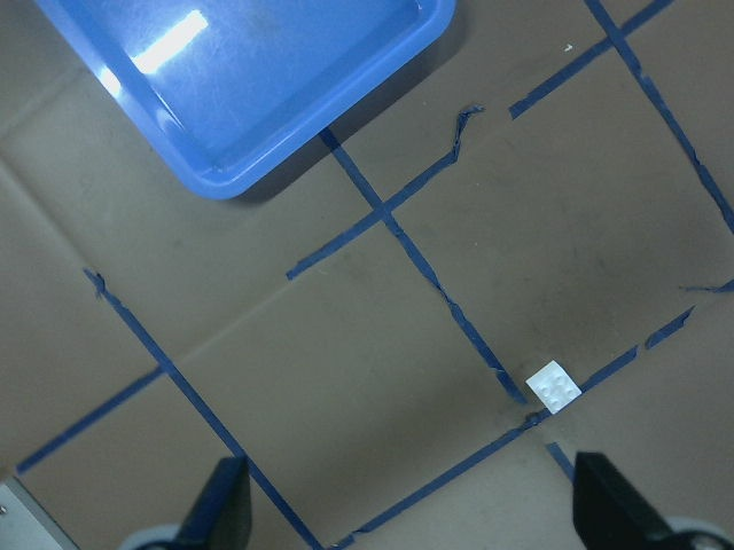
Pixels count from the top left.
1. What's the lateral misalignment of the blue tray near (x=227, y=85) relative to the jaws?
1. 13.2 centimetres to the right 2. 13.2 centimetres to the left
2
2. How far forward, along the gripper's axis, is the blue tray from the tips of the jaws?
1. 10.0 centimetres 2. 30.8 centimetres 3. 17.6 centimetres 4. 5.7 centimetres
2
